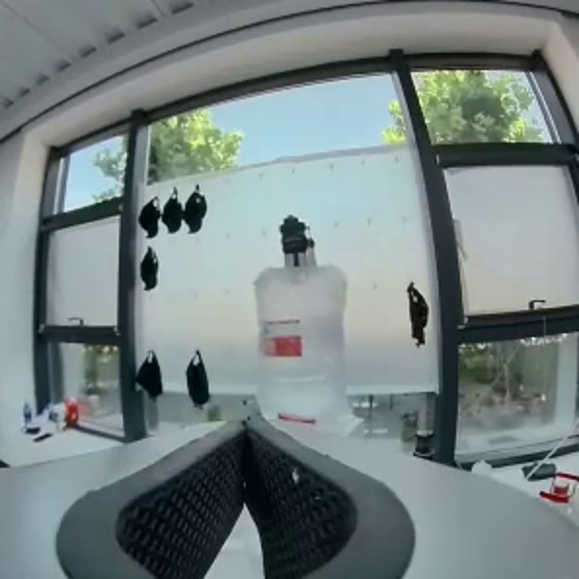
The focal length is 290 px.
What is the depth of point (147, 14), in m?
1.330
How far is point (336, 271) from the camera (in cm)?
82.0
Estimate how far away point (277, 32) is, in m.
1.257
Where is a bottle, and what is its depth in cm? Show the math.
Location: (299, 297)
Endpoints: (258, 324), (342, 323)
Apparent size = sqrt((342 - 258)**2 + (324 - 323)**2) = 84 px
True size ~ 23.6 cm
Distance = focal length * true size / apparent size = 290 * 23.6 / 84 = 81.5 cm
